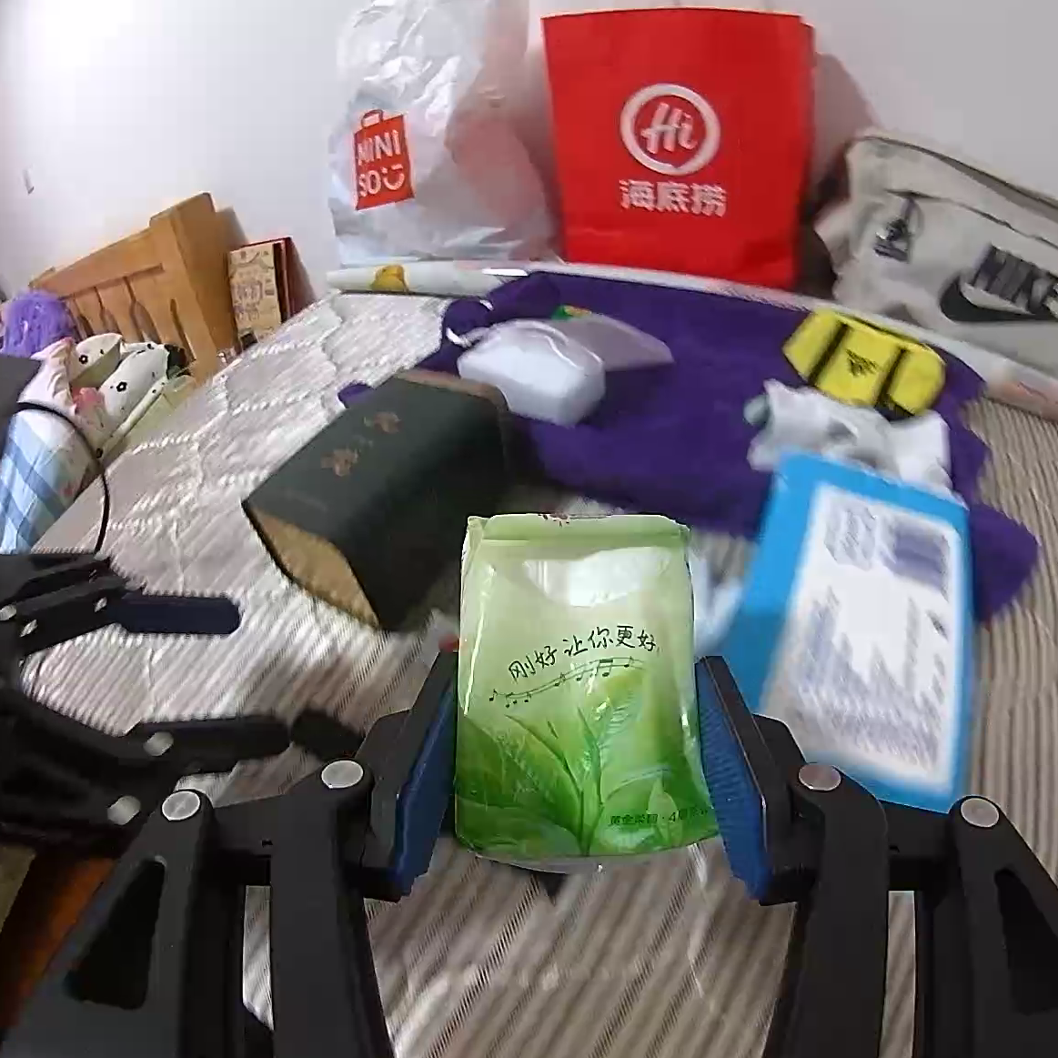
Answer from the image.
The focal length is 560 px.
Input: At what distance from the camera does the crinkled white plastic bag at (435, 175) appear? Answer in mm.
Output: Roughly 430 mm.
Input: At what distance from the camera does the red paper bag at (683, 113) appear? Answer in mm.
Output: Roughly 371 mm.
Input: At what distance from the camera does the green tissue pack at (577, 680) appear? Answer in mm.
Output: Roughly 106 mm.
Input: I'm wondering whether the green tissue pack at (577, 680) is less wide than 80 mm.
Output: Yes.
